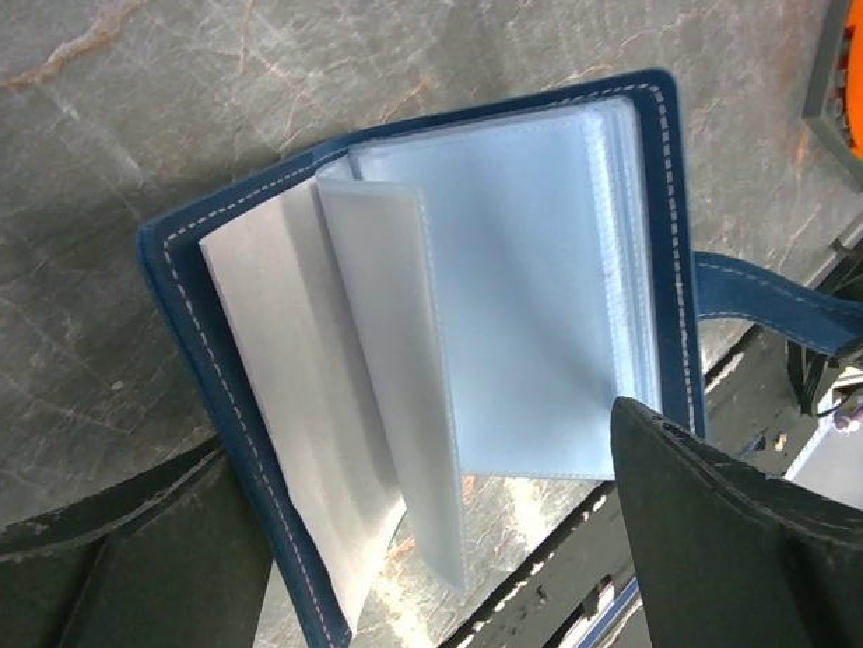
From the wrist camera's view, toward which side should the blue strap at x=821, y=321 be moved to get in line with the gripper?
left
Is the wallet at x=425, y=290 too far for the gripper's fingertips, given they can travel 1 inch at most? Return a boolean.
true
